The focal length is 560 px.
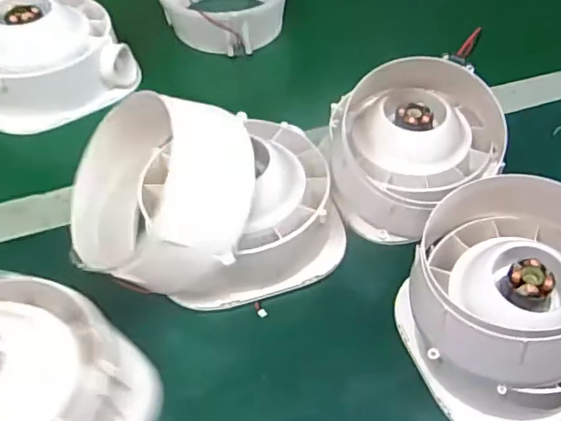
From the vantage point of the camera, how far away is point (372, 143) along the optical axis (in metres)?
0.420

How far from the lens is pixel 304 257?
408mm

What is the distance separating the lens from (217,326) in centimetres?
39.3

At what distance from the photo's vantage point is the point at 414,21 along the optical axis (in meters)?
0.883

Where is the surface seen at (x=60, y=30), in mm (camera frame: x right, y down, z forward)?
(-178, -152, 543)

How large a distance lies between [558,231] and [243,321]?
226mm

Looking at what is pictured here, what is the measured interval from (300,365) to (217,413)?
0.190 ft

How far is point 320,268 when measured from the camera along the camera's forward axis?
410 mm

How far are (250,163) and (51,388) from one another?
0.162 meters

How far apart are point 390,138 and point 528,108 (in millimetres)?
191

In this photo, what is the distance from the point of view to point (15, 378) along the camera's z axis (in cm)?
32.0

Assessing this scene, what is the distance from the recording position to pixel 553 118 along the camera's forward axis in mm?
506

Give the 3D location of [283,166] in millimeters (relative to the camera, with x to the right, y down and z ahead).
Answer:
(6, -29, 403)

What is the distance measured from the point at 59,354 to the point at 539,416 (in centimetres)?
28.0

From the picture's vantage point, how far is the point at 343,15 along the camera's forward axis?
893mm

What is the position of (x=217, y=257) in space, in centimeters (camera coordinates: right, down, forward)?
(-3.3, 2.9, 35.6)

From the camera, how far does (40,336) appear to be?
338mm

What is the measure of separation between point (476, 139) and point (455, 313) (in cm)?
19.9
